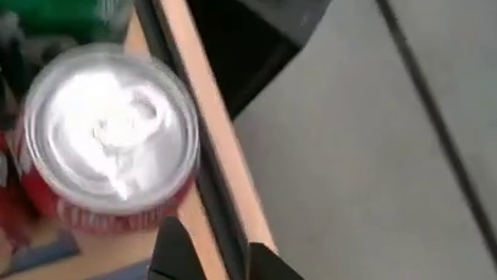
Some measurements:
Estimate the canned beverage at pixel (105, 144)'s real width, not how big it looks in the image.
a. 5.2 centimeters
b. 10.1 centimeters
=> a
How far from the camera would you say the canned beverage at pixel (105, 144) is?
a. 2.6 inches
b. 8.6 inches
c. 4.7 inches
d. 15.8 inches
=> c
